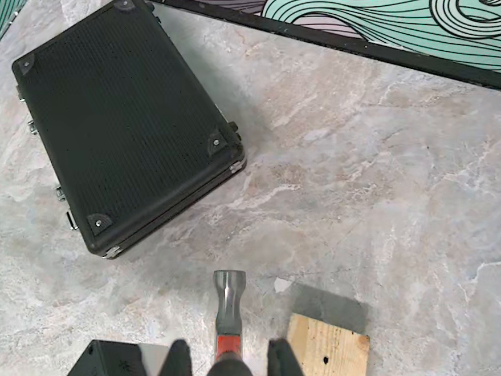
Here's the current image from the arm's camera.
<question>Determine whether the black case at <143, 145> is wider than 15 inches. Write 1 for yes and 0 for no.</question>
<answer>0</answer>
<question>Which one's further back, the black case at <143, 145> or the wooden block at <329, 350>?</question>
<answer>The black case</answer>
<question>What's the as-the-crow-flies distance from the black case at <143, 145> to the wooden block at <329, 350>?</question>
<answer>Approximately 11.4 inches</answer>
